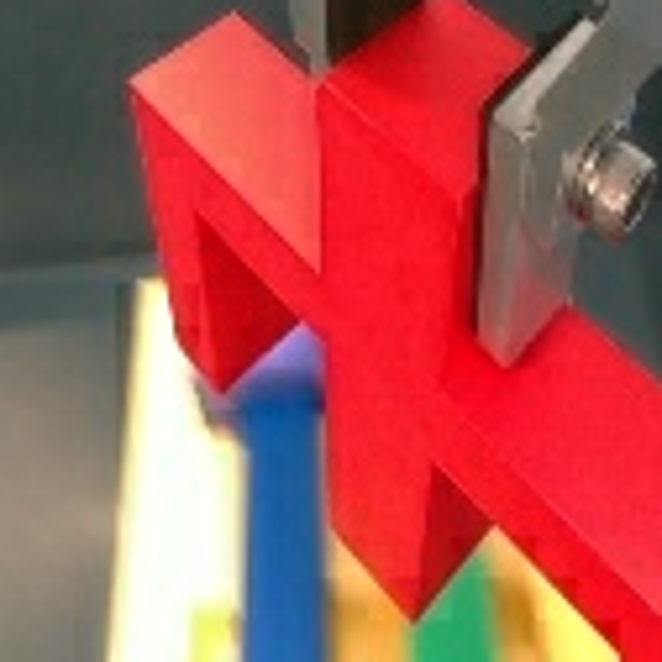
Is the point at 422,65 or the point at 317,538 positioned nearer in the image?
the point at 422,65

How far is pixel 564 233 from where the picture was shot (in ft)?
0.42

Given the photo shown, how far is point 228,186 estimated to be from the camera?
170 millimetres

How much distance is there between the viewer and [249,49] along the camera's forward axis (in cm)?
18.9

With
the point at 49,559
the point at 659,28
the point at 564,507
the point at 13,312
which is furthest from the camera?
the point at 13,312

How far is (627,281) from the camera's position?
0.51 m

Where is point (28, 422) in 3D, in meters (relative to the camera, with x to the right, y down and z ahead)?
(-0.179, 0.042, 0.500)

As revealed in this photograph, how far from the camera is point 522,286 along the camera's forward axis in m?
0.13

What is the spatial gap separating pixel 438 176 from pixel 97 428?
408 millimetres

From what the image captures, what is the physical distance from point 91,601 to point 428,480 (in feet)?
1.08

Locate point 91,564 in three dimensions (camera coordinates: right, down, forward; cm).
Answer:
(-13.0, 9.7, 45.3)

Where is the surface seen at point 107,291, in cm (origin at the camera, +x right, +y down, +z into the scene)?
(-14.3, -1.8, 54.3)

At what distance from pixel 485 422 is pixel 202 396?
0.31 meters

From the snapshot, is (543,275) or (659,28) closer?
(659,28)

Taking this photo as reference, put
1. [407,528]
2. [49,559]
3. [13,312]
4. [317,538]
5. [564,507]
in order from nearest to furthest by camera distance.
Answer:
[564,507]
[407,528]
[317,538]
[49,559]
[13,312]

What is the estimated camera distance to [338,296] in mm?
157

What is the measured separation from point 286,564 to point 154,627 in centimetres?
6.9

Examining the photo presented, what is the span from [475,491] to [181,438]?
0.30 meters

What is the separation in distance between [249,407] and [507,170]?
29.3 centimetres

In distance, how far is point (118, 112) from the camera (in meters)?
0.50

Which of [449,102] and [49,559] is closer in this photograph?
[449,102]

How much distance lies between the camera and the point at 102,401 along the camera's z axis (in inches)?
19.82

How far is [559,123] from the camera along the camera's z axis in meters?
0.11
